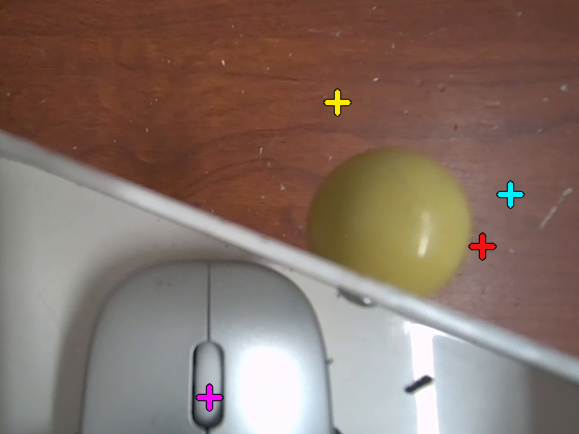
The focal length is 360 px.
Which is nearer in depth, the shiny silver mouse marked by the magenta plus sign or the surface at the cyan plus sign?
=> the shiny silver mouse marked by the magenta plus sign
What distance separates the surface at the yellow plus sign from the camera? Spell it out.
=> one hundred sixty-one millimetres
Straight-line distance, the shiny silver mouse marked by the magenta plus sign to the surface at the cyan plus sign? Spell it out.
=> one hundred fifty-one millimetres
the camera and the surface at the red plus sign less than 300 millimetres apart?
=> yep
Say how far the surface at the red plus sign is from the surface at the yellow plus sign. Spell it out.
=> eighty-three millimetres
